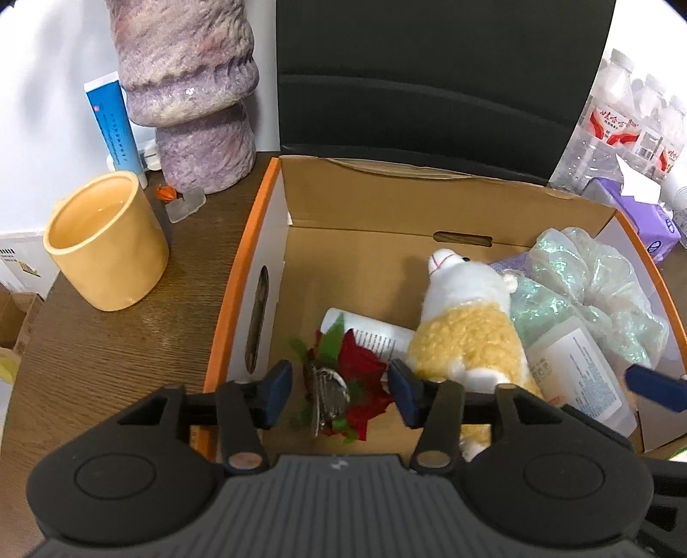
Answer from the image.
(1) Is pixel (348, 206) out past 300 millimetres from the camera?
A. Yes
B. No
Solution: B
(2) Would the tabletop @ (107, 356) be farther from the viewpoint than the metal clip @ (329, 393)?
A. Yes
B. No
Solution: A
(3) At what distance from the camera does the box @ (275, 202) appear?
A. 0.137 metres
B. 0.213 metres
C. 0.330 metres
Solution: B
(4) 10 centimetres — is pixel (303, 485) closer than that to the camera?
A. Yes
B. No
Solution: A
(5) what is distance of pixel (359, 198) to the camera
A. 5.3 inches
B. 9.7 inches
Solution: B
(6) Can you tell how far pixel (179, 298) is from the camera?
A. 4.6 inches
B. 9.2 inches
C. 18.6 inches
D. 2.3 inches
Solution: B
